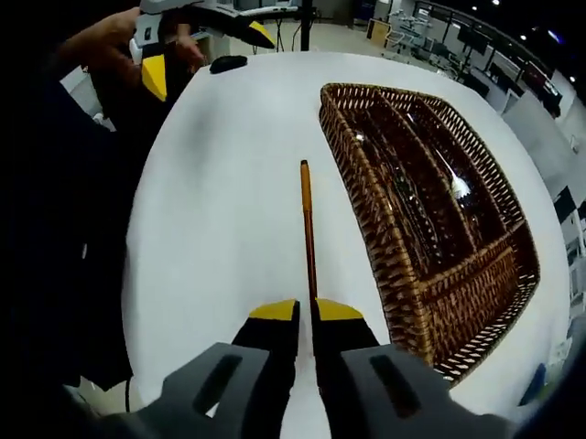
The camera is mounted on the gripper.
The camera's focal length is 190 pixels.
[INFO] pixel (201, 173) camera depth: 0.21 metres
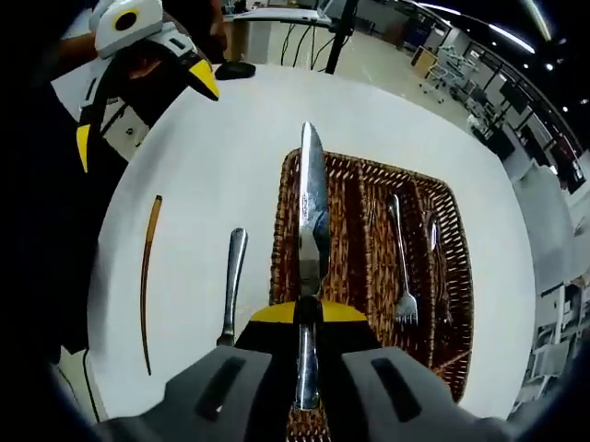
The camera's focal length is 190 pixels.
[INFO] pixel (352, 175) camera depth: 0.23 metres
